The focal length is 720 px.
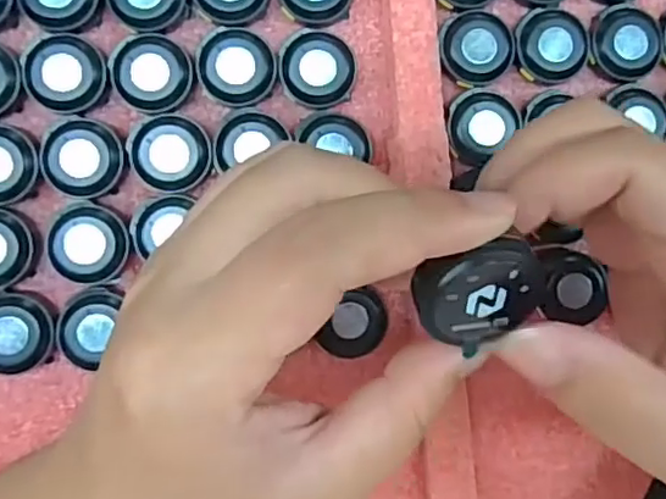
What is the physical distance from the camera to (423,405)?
16.9 cm

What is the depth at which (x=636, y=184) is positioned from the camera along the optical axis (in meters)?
0.16

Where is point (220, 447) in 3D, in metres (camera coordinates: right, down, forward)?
(-0.022, 0.039, 0.152)

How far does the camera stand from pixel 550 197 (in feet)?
0.54

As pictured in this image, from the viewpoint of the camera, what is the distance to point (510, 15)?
279 millimetres

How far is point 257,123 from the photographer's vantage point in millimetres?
271

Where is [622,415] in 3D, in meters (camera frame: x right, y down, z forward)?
(0.064, 0.036, 0.158)

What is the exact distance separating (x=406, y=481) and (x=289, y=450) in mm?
143

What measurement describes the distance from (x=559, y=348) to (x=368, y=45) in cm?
16.4

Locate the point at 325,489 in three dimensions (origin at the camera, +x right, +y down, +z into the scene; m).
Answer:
(-0.001, 0.053, 0.167)

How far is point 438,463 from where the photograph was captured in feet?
0.92

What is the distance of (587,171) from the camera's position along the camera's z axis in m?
0.16

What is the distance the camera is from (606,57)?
27.1 cm

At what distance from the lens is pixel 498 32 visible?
10.60 inches
